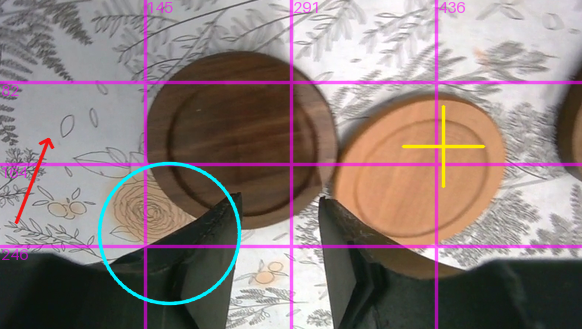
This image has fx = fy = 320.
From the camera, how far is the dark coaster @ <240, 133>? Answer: 14.5 cm.
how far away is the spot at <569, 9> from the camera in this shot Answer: 13.8 cm.
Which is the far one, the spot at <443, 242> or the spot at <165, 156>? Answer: The spot at <443, 242>.
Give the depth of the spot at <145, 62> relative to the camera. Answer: 13.3 cm.
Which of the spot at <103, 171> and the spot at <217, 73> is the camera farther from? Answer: The spot at <103, 171>.
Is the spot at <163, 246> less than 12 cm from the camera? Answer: Yes.
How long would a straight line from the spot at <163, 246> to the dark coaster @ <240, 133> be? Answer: 7.2 cm.
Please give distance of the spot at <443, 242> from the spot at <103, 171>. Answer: 19.5 cm.
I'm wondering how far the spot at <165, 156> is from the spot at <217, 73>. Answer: 4.6 cm.
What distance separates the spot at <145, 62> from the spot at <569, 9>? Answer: 18.3 cm.
